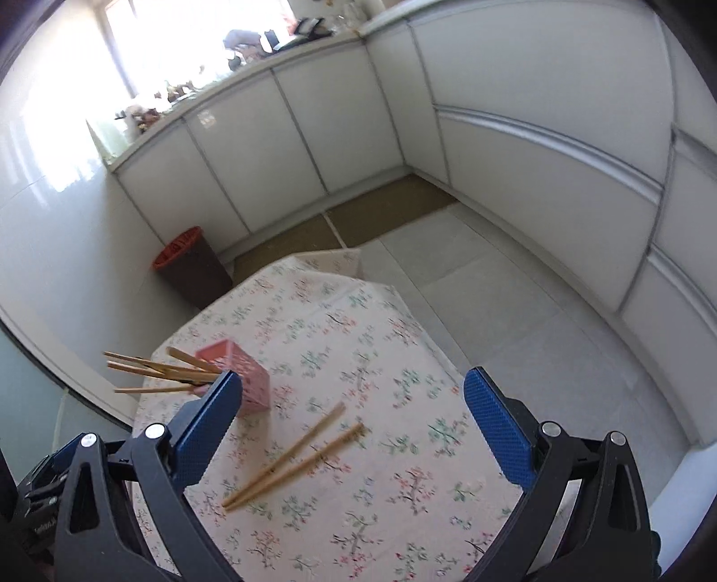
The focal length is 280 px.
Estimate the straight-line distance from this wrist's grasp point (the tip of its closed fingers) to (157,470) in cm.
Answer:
9.8

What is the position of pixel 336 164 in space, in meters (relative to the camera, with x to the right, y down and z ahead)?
(-0.075, -0.582, 1.125)

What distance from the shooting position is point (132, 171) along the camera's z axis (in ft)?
2.618

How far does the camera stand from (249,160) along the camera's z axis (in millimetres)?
987

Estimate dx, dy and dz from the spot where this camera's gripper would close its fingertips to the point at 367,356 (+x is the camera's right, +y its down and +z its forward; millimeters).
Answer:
(17, 47, 246)

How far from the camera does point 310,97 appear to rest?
89.0 cm

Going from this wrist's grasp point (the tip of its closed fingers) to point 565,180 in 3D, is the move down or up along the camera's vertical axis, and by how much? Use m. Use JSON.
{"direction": "up", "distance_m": 0.275}

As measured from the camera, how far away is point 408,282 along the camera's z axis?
0.804m

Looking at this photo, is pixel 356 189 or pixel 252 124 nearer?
pixel 252 124

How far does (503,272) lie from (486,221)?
26.3 cm

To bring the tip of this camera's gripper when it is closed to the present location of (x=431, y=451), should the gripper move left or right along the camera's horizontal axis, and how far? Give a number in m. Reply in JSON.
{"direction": "right", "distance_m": 0.084}

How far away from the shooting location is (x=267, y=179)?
42.08 inches

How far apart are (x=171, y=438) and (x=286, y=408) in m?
0.320

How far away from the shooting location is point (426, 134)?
867 millimetres

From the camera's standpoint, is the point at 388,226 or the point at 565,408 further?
the point at 388,226

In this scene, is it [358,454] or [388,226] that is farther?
[388,226]

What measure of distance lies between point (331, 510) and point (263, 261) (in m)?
1.066

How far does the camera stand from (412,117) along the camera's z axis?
88.2 cm

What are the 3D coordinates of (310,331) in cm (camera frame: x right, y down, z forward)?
(-7.0, 5.7, 44.3)

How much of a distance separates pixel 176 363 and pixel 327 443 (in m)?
0.409

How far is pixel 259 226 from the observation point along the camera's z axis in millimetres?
1203

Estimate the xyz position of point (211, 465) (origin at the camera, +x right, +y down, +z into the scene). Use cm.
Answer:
(-21.5, 25.8, 31.9)

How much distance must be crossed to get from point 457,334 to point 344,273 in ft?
1.023

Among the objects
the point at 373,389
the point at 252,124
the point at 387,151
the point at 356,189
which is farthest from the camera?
the point at 356,189

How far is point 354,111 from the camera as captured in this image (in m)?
0.978

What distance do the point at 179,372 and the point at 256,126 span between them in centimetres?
100.3

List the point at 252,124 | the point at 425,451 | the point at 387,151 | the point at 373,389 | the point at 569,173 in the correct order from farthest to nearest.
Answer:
the point at 387,151 → the point at 252,124 → the point at 569,173 → the point at 373,389 → the point at 425,451
